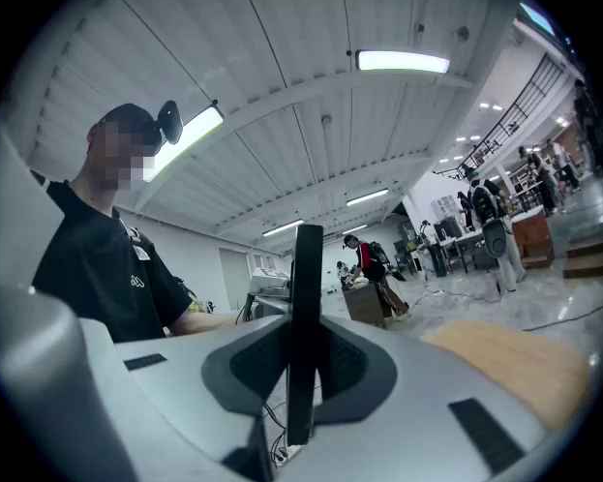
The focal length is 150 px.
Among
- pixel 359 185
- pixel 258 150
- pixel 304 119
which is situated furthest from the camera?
pixel 359 185

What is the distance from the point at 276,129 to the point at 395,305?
2930mm

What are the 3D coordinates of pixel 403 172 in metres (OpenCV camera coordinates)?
(2.587, -1.764, 3.112)

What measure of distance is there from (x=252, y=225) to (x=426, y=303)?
13.451ft

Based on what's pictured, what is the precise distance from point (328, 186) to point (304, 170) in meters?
0.644

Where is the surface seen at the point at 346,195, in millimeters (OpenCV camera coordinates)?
(1192, -1187, 3664)

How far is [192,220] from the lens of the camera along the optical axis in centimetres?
256.2

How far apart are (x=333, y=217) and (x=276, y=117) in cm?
329.3

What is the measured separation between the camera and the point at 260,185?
94.13 inches

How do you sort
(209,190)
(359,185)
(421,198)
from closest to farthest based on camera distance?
(209,190), (359,185), (421,198)

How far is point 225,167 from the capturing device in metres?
1.773

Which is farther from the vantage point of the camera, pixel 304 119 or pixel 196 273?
pixel 196 273

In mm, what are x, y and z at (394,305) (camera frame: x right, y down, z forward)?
(1433, 984, 1910)

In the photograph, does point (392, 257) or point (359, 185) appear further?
point (392, 257)

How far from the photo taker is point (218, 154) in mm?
1535

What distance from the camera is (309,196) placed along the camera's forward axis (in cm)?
289.6

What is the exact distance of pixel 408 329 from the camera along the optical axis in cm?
146.8

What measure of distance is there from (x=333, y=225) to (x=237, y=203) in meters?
2.959

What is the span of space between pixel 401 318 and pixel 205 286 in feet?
12.082

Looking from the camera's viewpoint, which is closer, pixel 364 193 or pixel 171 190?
pixel 171 190

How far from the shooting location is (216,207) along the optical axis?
2.516 m

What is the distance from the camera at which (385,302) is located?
6.732 feet

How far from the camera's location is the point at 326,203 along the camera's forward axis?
378.9 cm
